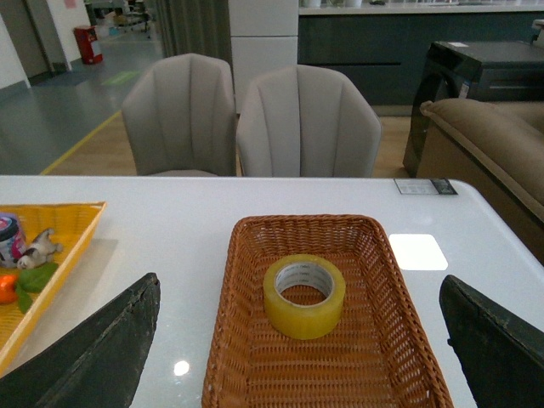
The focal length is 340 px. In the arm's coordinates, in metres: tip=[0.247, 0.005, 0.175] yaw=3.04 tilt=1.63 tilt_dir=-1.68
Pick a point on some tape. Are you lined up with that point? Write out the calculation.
Tape: pixel (303, 296)
Spot straight below the gripper: below the picture
Gap right in the picture ≈ 0.030 m
Gap up in the picture ≈ 0.313 m
Picture right, in the arm's axes = (cos(yaw), sin(yaw)) = (cos(3.04), sin(3.04)) = (-0.995, 0.101)
Picture up, in the arm's axes = (-sin(yaw), cos(yaw)) = (-0.101, -0.995)
Move = gap right × picture right + gap up × picture up = 0.030 × (-0.995, 0.101) + 0.313 × (-0.101, -0.995) = (-0.061, -0.308) m
New position = tip + move = (0.247, 0.005) + (-0.061, -0.308) = (0.186, -0.303) m
Distance to move = √((-0.061)² + (-0.308)²) = 0.314 m
Lined up (within 0.02 m)? 0.314 ≥ 0.02, so no
